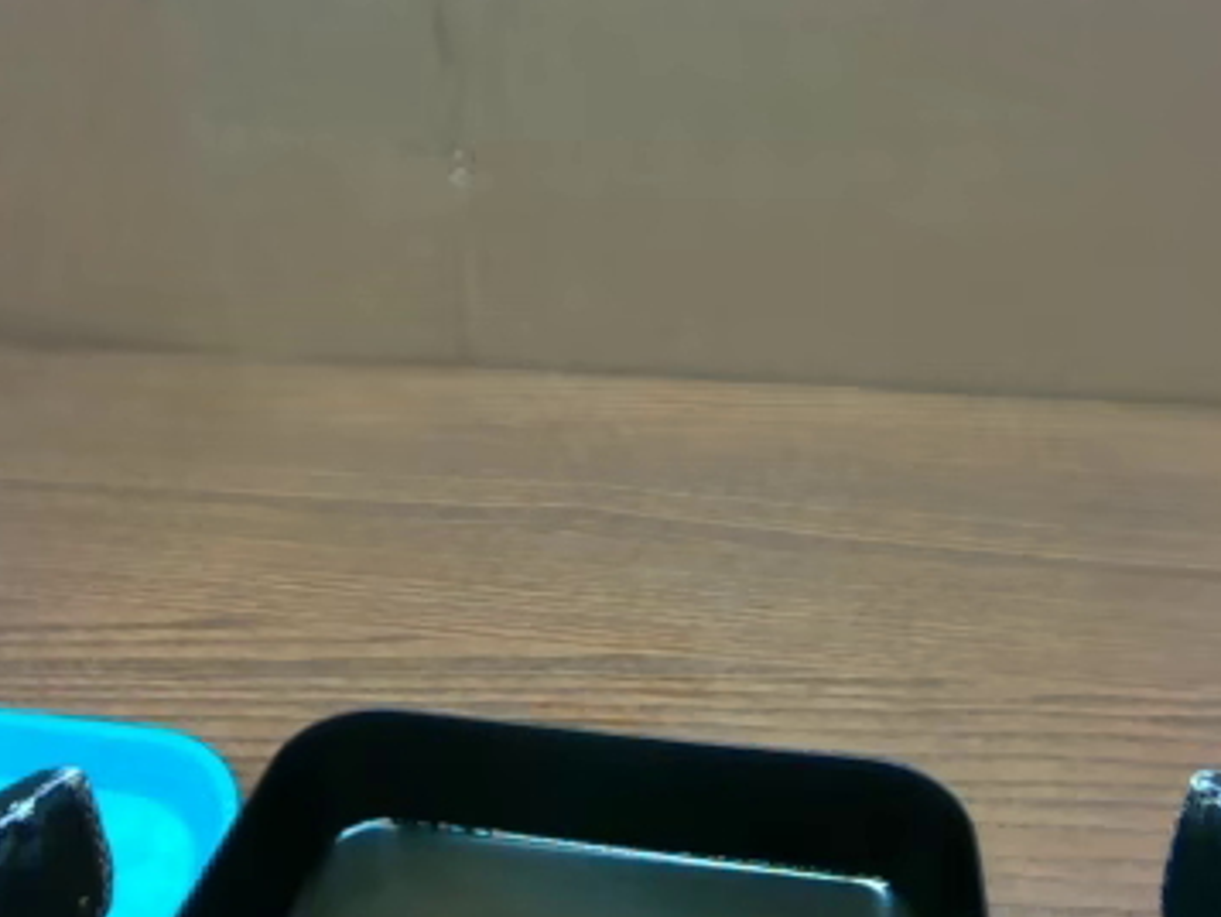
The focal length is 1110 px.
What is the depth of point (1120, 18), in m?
0.520
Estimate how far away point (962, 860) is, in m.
0.275
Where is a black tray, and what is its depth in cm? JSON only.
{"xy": [497, 884], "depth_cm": 31.0}
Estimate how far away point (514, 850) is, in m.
0.322
